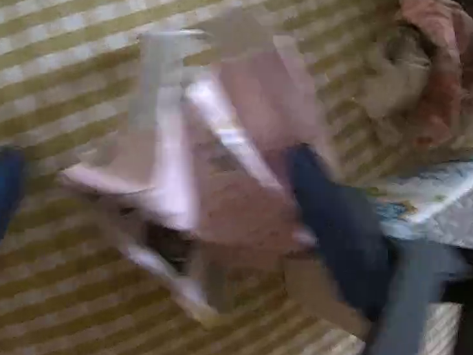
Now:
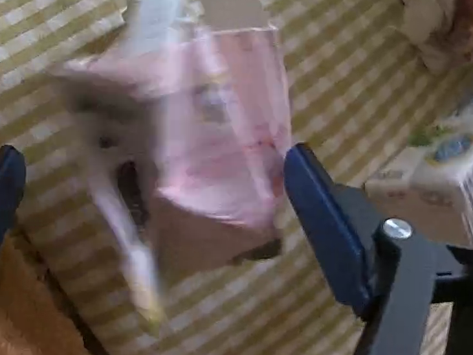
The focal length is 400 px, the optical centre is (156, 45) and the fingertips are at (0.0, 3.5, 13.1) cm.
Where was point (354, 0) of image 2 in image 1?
[316, 56]
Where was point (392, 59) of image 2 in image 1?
[342, 125]
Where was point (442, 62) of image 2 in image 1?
[395, 139]
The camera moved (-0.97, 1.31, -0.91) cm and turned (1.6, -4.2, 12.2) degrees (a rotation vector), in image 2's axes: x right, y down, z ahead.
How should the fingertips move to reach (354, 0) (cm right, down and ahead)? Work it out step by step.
Same point in image 1: (316, 56)
Lens distortion: too large to triangulate
Estimated depth ≈ 15.9 cm
Right of the camera ≈ 8.6 cm
Down from the camera ≈ -2.0 cm
Offset = (right, down, depth) - fingertips = (8.6, -2.0, 15.9) - (0.0, 3.5, 13.1) = (8.6, -5.5, 2.8) cm
If I closed now, would that point be between the fingertips? no
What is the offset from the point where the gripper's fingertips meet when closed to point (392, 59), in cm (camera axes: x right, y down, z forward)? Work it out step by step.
Same point in image 1: (342, 125)
Lens distortion: large, but it mostly cancels out here
With the camera's turn undone = (342, 125) rotated by (-1.6, 4.2, -12.2) degrees = (395, 94)
Parallax in y = 94 - 59 = 35 px
Pixels from centre = 94 - 45 = 49 px
Depth = (focal length * move down - pixels from centre * move ahead) / parallax = (400 * 1.31 - 49 * (-0.91)) / 35 = (524 - (-44.59)) / 35 = 568.59 / 35 = 16.2 cm
Right of the camera ≈ 10.9 cm
Down from the camera ≈ 0.6 cm
Offset = (right, down, depth) - fingertips = (10.9, 0.6, 16.2) - (0.0, 3.5, 13.1) = (10.9, -2.9, 3.1) cm
If I closed now, would that point be between the fingertips? no
